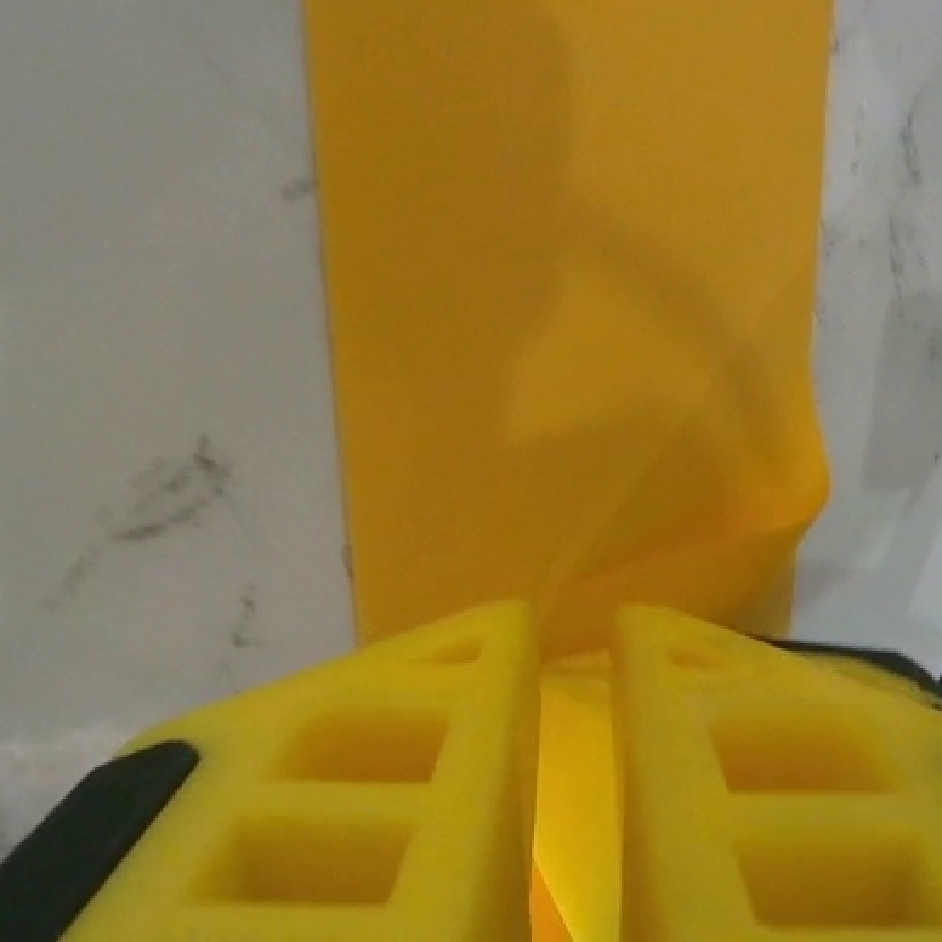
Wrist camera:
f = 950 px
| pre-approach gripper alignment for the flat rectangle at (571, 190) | left 0.1 inches, up 1.1 inches |
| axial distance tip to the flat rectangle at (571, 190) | 2.3 inches |
